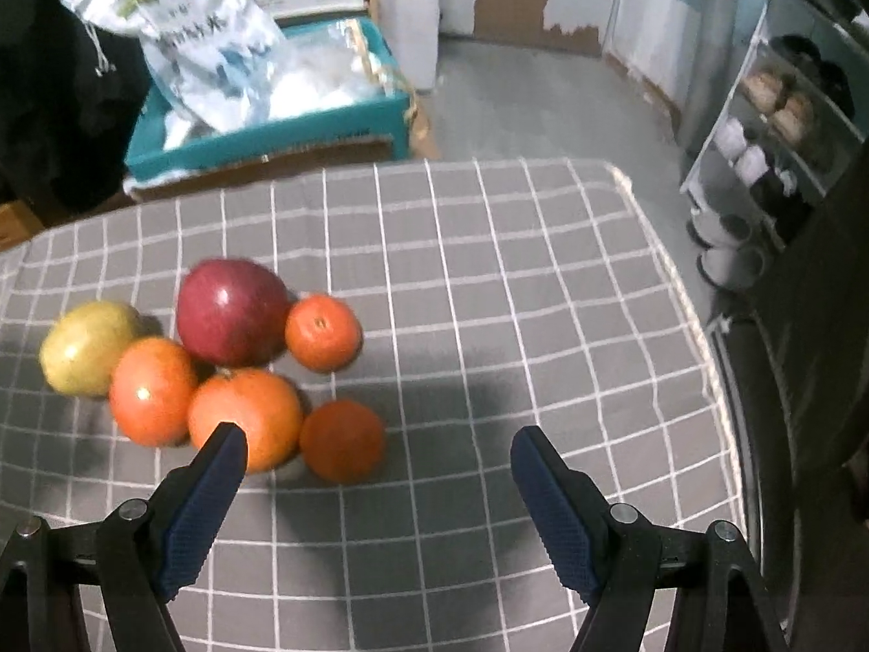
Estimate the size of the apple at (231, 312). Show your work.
Actual size: about 6.0 cm
Opposite edges: (222, 366), (242, 258)
Apparent size = sqrt((242 - 222)^2 + (366 - 258)^2) = 110 px
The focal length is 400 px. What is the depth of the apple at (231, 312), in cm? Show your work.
Depth = focal length * actual size / apparent size = 400 * 6.0 / 110 = 21.8 cm
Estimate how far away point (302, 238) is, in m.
0.283
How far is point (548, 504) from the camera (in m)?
0.082
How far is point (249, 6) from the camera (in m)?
0.420
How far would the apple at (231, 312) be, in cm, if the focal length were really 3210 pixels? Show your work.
Depth = focal length * actual size / apparent size = 3210 * 6.0 / 110 = 175.1 cm
